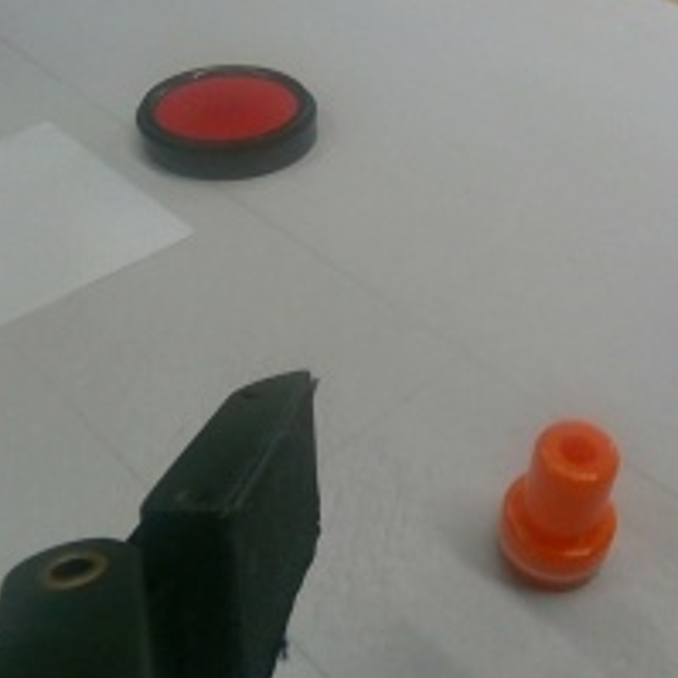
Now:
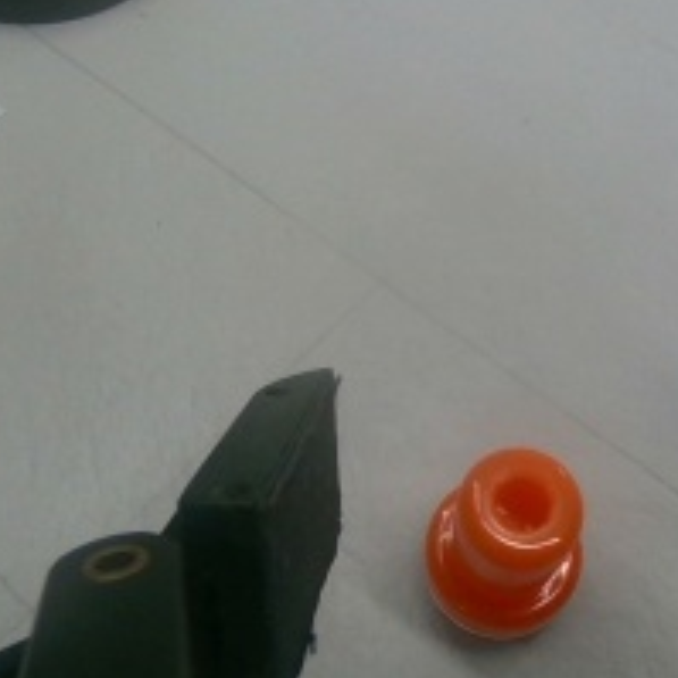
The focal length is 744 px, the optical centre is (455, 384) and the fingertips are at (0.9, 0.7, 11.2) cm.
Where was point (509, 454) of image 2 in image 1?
[565, 422]
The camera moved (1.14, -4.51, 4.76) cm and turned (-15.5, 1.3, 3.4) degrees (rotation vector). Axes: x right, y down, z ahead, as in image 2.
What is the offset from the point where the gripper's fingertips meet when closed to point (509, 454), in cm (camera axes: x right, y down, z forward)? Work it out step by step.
In image 1: (565, 422)
Lens distortion: small
Corrected for the turn = (565, 422) rotated by (15.5, -1.3, -3.4) degrees = (546, 212)
Disparity in y = 212 - 454 = -242 px
Pixels from centre = 212 - 384 = -172 px
Depth = (focal length * move down - pixels from centre * move ahead) / disparity = (744 * (-4.51) - (-172) * 4.76) / (-242) = (-3355.44 - (-818.72)) / (-242) = -2536.72 / (-242) = 10.5 cm
Right of the camera = (x - centre x) * depth / focal length = (509 - 455) * 10.5 / 744 = 0.8 cm
Down from the camera = (y - centre y) * depth / focal length = (454 - 384) * 10.5 / 744 = 1.0 cm
From the fingertips = (right, down, depth) - fingertips = (0.8, 1.0, 10.5) - (0.9, 0.7, 11.2) = (-0.1, 0.3, -0.7) cm
Between the fingers? yes
